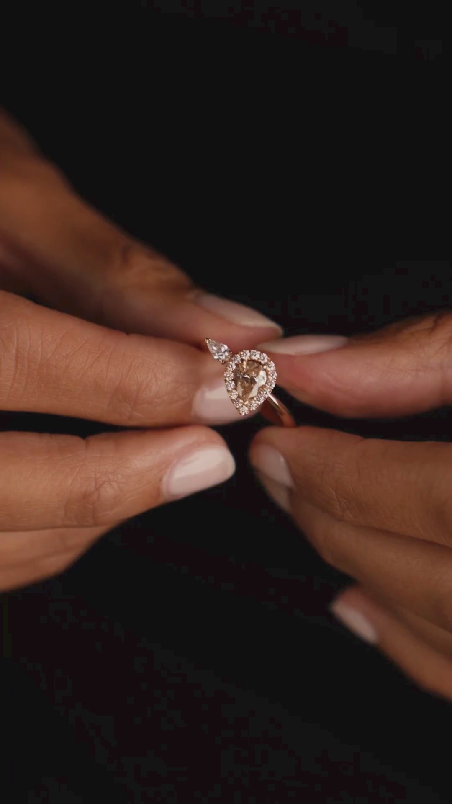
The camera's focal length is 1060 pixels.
| depth of the rose gold ring at 251,382 | 15.3 cm. |
